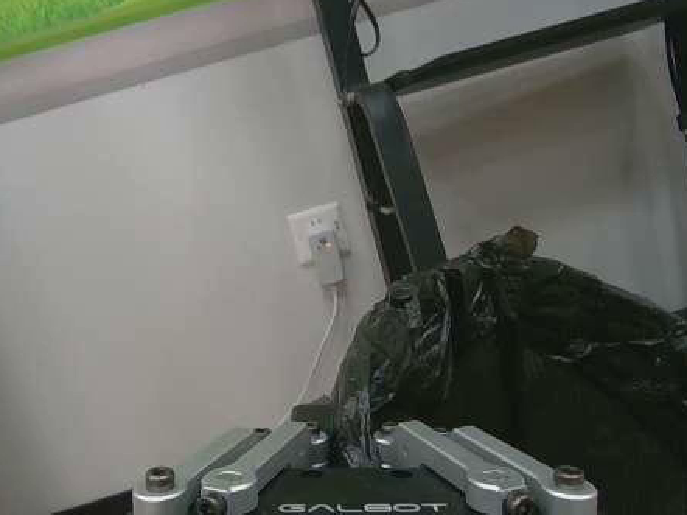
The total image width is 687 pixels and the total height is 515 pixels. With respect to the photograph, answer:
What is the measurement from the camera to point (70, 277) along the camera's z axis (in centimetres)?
94.8

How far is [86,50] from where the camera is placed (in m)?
0.90

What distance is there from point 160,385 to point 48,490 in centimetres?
26.8

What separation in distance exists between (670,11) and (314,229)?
551mm

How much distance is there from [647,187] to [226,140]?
720mm

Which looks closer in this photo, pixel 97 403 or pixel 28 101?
pixel 28 101

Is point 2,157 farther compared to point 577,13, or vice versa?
point 577,13

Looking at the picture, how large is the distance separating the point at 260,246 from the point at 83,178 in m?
0.29

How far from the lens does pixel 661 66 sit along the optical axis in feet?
3.45

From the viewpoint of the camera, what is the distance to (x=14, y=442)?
0.98m

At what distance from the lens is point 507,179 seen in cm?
103.8

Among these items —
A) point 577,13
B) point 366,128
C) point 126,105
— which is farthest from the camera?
point 577,13

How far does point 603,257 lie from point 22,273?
97.0 cm

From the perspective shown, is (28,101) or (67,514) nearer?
(28,101)

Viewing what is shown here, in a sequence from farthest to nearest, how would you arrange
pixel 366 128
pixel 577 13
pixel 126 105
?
1. pixel 577 13
2. pixel 126 105
3. pixel 366 128

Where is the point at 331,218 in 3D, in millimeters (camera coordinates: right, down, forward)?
(-20, -61, 992)

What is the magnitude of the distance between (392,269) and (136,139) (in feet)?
1.44

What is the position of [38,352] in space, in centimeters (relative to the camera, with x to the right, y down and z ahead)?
(-49.4, 15.4, 95.9)

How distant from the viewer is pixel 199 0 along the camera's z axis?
2.997 ft

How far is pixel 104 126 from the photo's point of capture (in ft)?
3.02

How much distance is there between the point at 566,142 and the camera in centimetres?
104.4

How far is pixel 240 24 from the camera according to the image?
929 mm

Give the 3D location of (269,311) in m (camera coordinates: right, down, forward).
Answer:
(-0.123, 0.091, 1.009)
